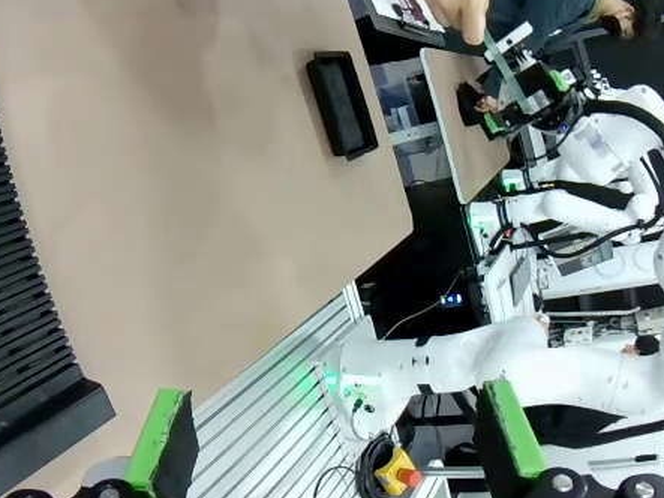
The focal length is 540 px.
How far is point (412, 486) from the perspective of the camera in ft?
3.636

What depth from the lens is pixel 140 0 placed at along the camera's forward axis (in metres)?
0.563

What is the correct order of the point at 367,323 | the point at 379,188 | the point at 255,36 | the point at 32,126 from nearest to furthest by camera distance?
1. the point at 32,126
2. the point at 255,36
3. the point at 379,188
4. the point at 367,323

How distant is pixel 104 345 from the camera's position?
466 millimetres

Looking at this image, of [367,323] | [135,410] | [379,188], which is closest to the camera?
[135,410]

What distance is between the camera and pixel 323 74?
2.850ft

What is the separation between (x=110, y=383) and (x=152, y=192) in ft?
0.663

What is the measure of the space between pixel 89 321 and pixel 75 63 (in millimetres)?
253

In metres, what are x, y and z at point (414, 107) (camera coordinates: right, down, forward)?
(0.360, -0.621, 2.312)

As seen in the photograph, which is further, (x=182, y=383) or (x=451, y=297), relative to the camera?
(x=451, y=297)

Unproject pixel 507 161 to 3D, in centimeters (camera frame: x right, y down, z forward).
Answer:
(92.3, -46.2, 274.2)

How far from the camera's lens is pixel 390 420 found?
3.651 feet

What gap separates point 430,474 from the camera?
4.341 feet

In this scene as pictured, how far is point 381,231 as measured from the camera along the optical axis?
1.011 m

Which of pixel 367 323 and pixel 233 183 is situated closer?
pixel 233 183

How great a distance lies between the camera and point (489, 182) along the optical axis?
2.358 m

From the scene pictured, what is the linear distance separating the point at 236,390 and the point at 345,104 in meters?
0.523

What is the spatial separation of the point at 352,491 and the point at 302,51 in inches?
33.86

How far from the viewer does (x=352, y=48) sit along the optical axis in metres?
1.043

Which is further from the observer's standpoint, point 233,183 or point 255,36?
point 255,36

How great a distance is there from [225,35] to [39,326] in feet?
1.565

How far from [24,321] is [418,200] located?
2152 mm

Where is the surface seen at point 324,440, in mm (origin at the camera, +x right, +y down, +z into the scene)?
(-15, 366, 999)
